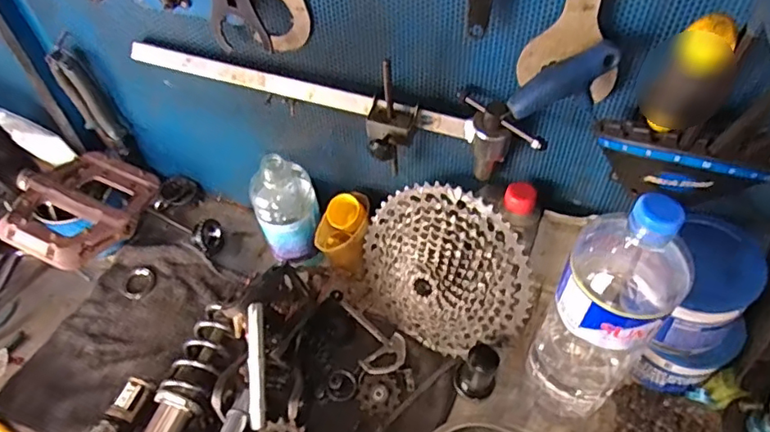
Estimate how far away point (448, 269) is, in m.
0.574
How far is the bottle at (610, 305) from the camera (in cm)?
49.6
